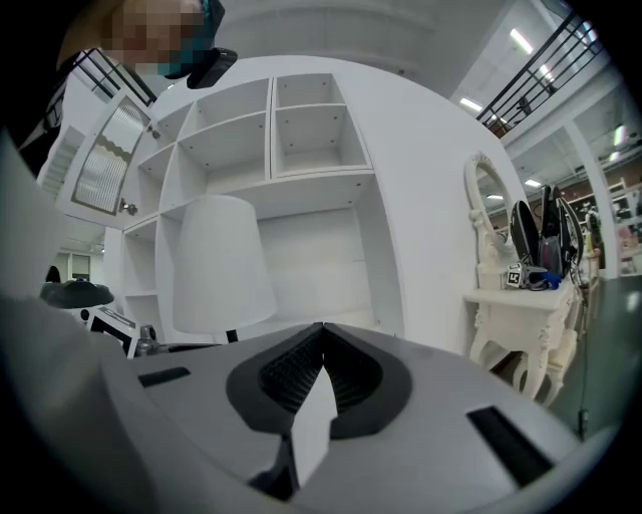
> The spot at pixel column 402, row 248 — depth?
~25.6 in
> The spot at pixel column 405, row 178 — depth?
~27.0 in
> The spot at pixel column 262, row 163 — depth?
~25.6 in
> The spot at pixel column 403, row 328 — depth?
~14.4 in
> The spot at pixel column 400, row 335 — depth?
~15.1 in
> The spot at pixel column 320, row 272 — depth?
~24.4 in
